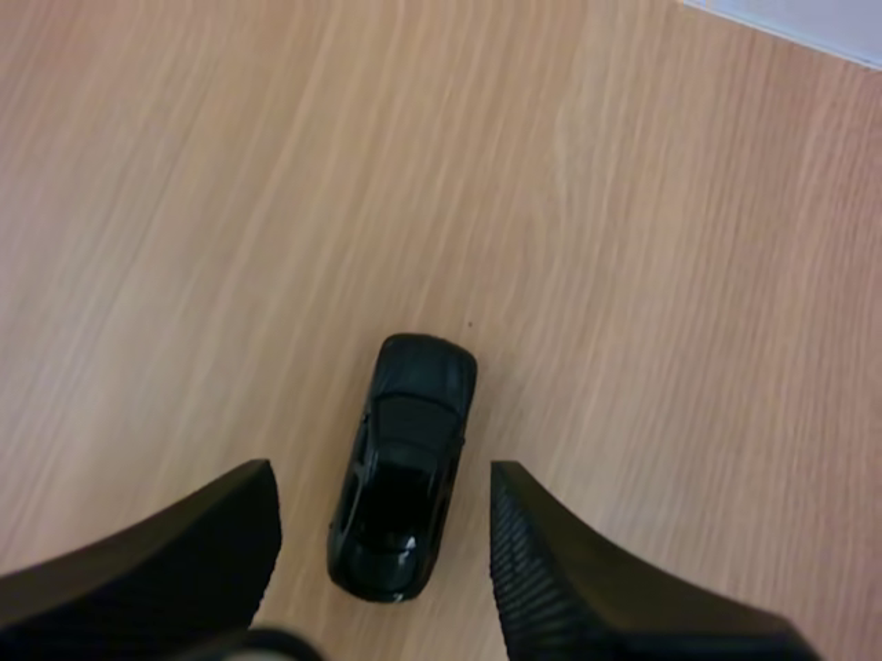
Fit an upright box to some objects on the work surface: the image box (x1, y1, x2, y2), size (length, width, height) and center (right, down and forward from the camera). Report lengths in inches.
black toy car: [328, 335, 477, 602]; [2.6, 1.0, 1.1]; [-0.4, 1.4, 5.5] in

